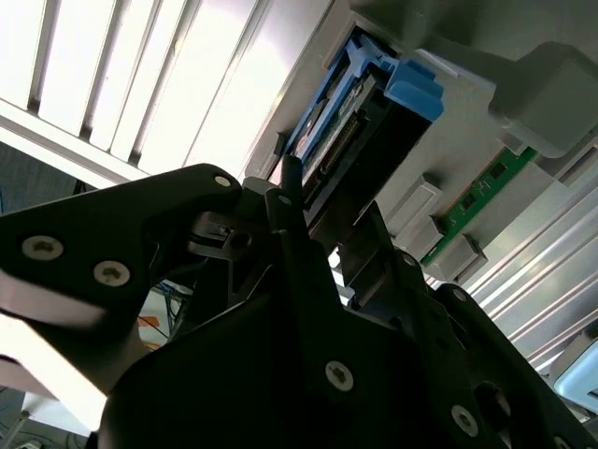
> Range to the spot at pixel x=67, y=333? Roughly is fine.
Depth: 65 millimeters.
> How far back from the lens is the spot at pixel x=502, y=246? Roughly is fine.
That's 318 millimeters.
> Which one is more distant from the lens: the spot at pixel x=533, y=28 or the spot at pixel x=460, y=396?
The spot at pixel x=533, y=28 is the more distant one.
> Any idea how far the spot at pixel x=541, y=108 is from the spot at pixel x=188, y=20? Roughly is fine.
Looks like 216 millimeters.
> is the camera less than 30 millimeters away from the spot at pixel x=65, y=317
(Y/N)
N
